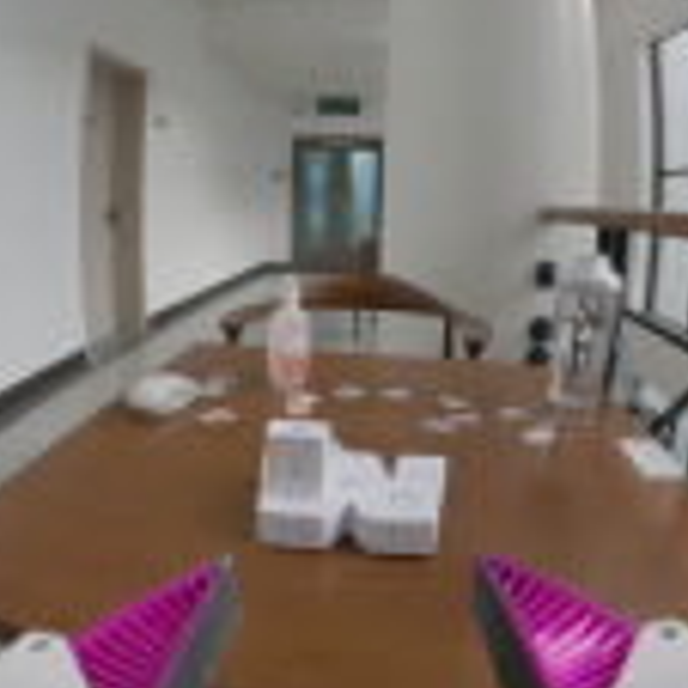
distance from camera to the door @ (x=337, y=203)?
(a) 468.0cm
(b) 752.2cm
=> (b)
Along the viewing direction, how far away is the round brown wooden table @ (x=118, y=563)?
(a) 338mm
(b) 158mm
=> (a)
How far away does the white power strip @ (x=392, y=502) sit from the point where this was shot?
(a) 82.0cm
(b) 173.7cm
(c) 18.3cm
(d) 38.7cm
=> (d)
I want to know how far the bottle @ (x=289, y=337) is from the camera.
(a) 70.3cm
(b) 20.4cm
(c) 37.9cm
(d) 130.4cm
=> (a)
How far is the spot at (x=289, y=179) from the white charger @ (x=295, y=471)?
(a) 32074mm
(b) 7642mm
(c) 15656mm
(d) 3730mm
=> (b)
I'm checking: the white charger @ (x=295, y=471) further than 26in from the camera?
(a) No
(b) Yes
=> (a)
